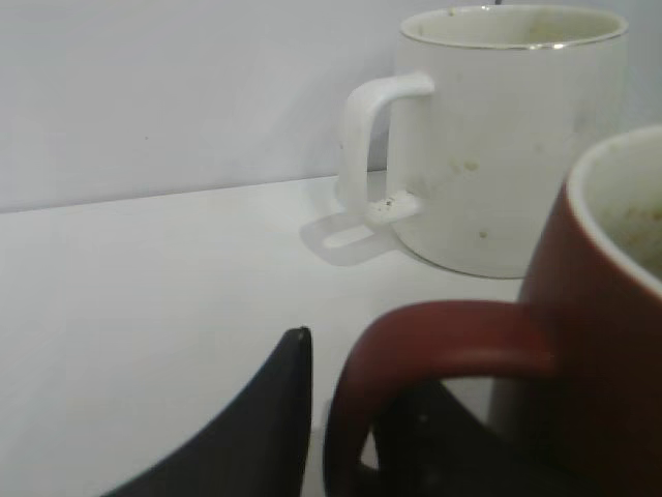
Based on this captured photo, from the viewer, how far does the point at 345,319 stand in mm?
177

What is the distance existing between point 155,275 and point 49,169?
0.100 meters

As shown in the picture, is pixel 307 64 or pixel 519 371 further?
pixel 307 64

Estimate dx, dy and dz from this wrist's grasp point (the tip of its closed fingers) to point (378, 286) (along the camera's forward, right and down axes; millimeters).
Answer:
(73, 15, -14)

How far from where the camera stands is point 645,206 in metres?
0.102

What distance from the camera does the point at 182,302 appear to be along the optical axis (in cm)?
19.0

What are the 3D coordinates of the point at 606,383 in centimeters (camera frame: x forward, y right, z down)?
(6.2, 3.3, 1.8)

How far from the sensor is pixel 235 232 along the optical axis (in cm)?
23.3

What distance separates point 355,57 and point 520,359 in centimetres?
21.1

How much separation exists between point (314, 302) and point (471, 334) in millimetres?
114

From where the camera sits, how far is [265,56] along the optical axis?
9.71 inches

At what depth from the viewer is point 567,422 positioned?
0.233 feet

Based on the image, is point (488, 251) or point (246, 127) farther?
point (246, 127)

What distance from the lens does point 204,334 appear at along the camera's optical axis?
0.174 m

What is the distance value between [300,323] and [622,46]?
14.1 centimetres

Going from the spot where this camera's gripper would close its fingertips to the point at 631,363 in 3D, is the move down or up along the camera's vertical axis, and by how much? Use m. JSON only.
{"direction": "up", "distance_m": 0.020}

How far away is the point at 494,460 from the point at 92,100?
0.239 metres

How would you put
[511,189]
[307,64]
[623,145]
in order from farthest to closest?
1. [307,64]
2. [511,189]
3. [623,145]

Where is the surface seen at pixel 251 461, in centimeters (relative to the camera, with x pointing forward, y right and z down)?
(6.8, -1.0, 3.0)

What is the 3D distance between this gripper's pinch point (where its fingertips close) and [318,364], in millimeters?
40

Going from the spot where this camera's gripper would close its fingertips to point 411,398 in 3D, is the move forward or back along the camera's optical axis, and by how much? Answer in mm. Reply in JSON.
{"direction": "back", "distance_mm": 35}

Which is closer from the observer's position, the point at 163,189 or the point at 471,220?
the point at 471,220

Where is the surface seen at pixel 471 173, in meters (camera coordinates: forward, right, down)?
(0.178, 0.049, -0.020)

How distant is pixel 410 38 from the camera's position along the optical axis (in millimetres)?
179

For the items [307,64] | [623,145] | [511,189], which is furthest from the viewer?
[307,64]

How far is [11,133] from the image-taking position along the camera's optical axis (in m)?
0.245

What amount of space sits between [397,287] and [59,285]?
0.134 m
